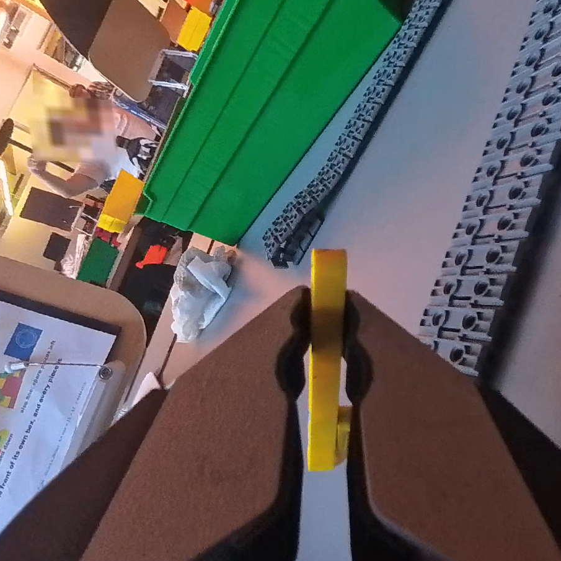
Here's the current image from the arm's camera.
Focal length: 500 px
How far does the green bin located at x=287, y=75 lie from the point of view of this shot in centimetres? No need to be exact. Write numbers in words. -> Forty centimetres
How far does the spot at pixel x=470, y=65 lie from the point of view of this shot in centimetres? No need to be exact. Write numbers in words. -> Twenty-six centimetres
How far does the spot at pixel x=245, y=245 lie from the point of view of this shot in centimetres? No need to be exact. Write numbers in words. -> Fifty centimetres
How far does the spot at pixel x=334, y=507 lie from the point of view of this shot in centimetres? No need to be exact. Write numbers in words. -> Twenty centimetres
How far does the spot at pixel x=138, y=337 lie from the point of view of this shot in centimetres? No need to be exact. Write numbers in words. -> Forty-eight centimetres
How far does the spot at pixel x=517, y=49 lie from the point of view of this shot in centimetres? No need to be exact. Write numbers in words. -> Twenty-three centimetres
